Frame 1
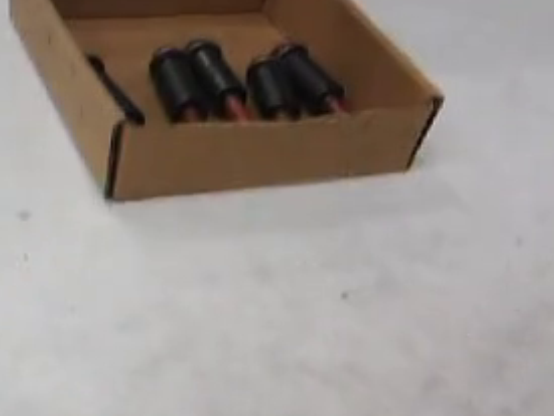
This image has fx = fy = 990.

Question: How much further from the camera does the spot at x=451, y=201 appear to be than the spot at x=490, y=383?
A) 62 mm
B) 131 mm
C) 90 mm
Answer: C) 90 mm

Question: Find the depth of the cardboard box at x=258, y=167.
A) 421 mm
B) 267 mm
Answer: A) 421 mm

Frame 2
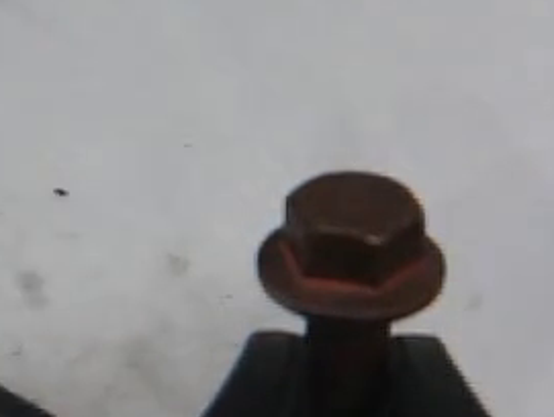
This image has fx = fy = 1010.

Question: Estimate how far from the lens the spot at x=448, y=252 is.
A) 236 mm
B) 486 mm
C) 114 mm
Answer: B) 486 mm

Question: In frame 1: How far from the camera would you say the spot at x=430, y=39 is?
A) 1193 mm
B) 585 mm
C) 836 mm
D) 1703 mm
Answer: B) 585 mm

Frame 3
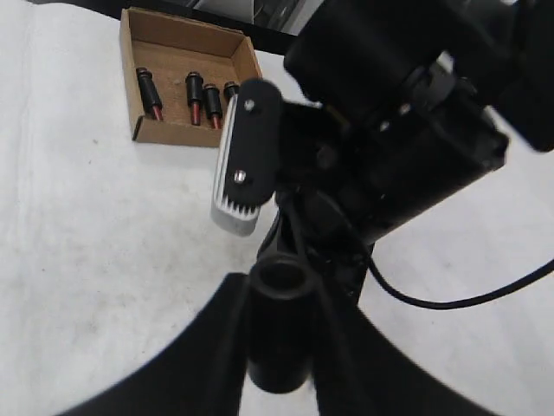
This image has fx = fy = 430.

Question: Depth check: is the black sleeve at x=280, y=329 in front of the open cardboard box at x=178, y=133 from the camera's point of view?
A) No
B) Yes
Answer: B) Yes

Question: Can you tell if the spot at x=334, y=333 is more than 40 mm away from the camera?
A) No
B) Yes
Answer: B) Yes

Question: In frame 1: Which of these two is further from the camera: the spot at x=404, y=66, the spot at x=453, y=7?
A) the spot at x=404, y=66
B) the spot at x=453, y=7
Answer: B) the spot at x=453, y=7

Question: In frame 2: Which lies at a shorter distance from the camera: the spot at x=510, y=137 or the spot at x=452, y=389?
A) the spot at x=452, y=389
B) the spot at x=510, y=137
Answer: A) the spot at x=452, y=389

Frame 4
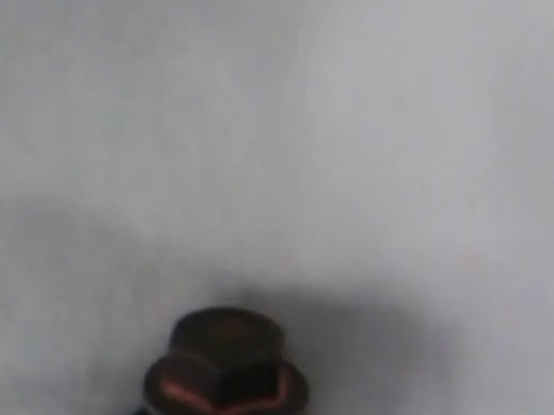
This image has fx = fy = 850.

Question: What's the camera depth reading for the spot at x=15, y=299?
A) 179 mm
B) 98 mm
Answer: B) 98 mm

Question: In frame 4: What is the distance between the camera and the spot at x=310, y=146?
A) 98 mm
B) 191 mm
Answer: A) 98 mm

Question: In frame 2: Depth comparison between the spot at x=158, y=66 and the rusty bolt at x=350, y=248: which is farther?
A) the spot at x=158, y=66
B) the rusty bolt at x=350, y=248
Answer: A) the spot at x=158, y=66

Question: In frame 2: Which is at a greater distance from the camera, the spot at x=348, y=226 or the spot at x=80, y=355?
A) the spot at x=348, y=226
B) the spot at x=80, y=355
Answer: B) the spot at x=80, y=355

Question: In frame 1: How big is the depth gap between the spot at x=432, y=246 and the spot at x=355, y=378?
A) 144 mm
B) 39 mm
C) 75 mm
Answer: C) 75 mm

